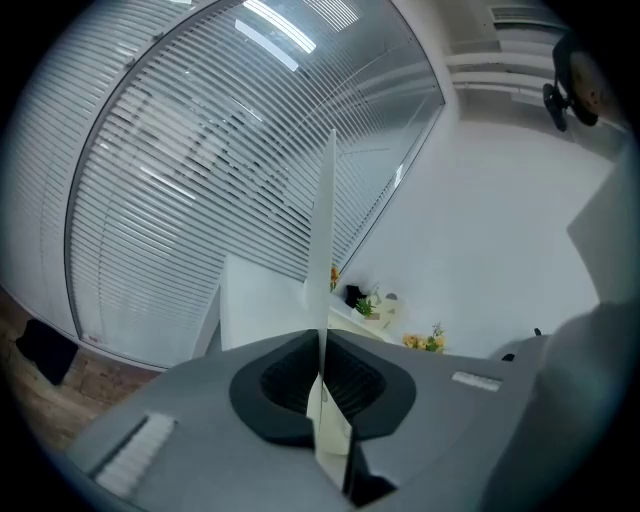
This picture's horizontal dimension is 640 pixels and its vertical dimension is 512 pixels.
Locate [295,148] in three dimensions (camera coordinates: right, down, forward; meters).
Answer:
(-0.078, -0.343, 0.425)

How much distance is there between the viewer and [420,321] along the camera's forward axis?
25.20 inches

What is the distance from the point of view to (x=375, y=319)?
2.182 ft

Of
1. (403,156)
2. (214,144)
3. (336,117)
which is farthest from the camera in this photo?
(403,156)

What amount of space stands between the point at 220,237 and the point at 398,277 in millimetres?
875

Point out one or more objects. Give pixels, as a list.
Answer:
- lid [321,231]

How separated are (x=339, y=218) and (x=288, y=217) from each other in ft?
0.78

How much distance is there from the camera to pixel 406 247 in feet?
2.76

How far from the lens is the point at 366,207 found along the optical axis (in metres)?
0.71

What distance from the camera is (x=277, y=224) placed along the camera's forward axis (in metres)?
0.51

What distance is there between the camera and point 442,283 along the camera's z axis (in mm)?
635

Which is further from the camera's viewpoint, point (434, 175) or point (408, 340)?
point (434, 175)

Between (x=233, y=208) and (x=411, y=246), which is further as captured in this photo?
(x=411, y=246)

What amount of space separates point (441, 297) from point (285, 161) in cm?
89.8

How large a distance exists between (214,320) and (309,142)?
0.69 meters

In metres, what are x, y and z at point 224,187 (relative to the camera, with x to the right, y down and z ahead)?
(-0.272, -0.192, 0.368)

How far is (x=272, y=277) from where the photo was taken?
50.5cm

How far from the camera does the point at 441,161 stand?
729 mm
